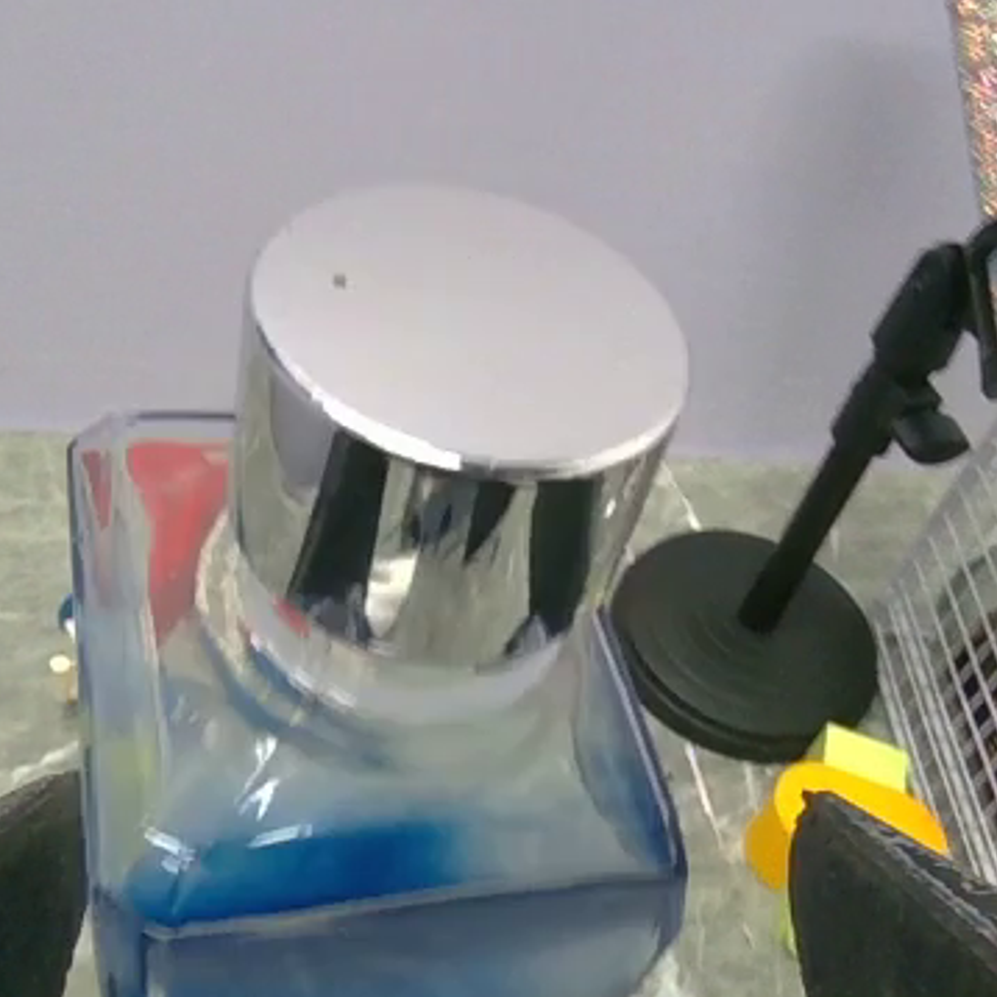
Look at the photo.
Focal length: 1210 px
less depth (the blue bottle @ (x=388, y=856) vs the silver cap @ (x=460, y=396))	the silver cap
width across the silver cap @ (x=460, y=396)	1.3 inches
